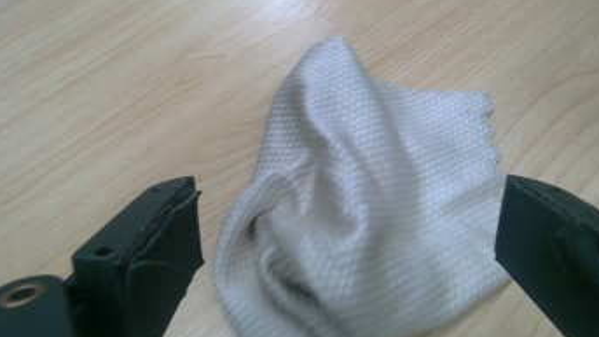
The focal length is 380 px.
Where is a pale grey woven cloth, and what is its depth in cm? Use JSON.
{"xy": [355, 257], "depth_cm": 14.2}
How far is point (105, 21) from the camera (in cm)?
24.9
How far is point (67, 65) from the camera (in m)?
0.232
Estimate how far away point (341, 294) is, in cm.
13.7
